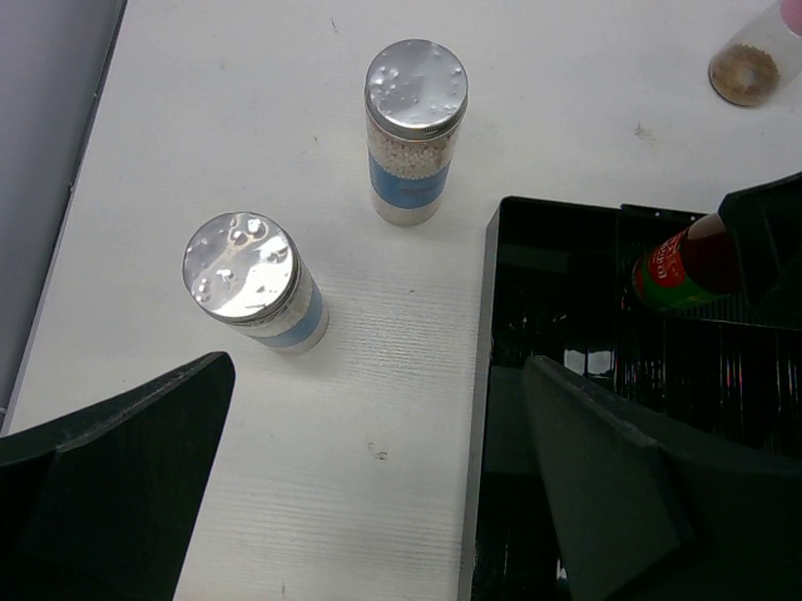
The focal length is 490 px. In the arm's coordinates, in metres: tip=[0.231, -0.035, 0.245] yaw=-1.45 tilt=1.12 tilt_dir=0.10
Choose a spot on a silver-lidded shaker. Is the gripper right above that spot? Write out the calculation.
Silver-lidded shaker: pixel (246, 274)
Going straight down, the gripper lands at: (379, 400)
Gap right in the image ≈ -0.067 m
Gap up in the image ≈ 0.054 m
Image right, in the arm's axes = (cos(yaw), sin(yaw)) = (cos(-1.45), sin(-1.45)) = (0.121, -0.993)
Image up, in the arm's axes = (-sin(yaw), cos(yaw)) = (0.993, 0.121)
Move = gap right × image right + gap up × image up = -0.067 × (0.121, -0.993) + 0.054 × (0.993, 0.121) = (0.046, 0.073) m
Target = tip + move = (0.231, -0.035) + (0.046, 0.073) = (0.277, 0.038) m
Distance to move = √(0.046² + 0.073²) = 0.086 m
Lined up (within 0.02 m)? 0.086 ≥ 0.02, so no
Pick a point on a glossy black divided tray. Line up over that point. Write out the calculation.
Glossy black divided tray: pixel (714, 366)
Going straight down, the gripper lands at: (379, 400)
Gap right in the image ≈ 0.262 m
Gap up in the image ≈ 0.026 m
Image right, in the arm's axes = (cos(yaw), sin(yaw)) = (cos(-1.45), sin(-1.45)) = (0.121, -0.993)
Image up, in the arm's axes = (-sin(yaw), cos(yaw)) = (0.993, 0.121)
Move = gap right × image right + gap up × image up = 0.262 × (0.121, -0.993) + 0.026 × (0.993, 0.121) = (0.058, -0.257) m
Target = tip + move = (0.231, -0.035) + (0.058, -0.257) = (0.289, -0.292) m
Distance to move = √(0.058² + (-0.257)²) = 0.263 m
Already lined up (within 0.02 m)? 0.263 ≥ 0.02, so no
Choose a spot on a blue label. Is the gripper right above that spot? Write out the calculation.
Blue label: pixel (402, 193)
Going straight down, the gripper lands at: (379, 400)
Gap right in the image ≈ 0.015 m
Gap up in the image ≈ 0.139 m
Image right, in the arm's axes = (cos(yaw), sin(yaw)) = (cos(-1.45), sin(-1.45)) = (0.121, -0.993)
Image up, in the arm's axes = (-sin(yaw), cos(yaw)) = (0.993, 0.121)
Move = gap right × image right + gap up × image up = 0.015 × (0.121, -0.993) + 0.139 × (0.993, 0.121) = (0.140, 0.002) m
Target = tip + move = (0.231, -0.035) + (0.140, 0.002) = (0.371, -0.033) m
Distance to move = √(0.140² + 0.002²) = 0.140 m
Lined up (within 0.02 m)? 0.140 ≥ 0.02, so no
